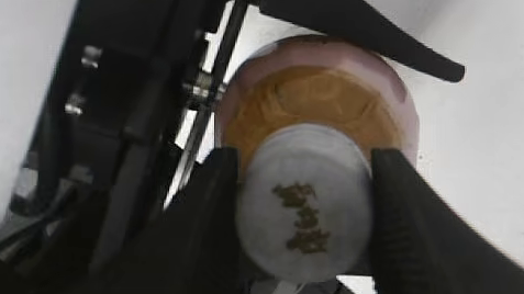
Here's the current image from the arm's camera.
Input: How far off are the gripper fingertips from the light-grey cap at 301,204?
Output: 0.017 m.
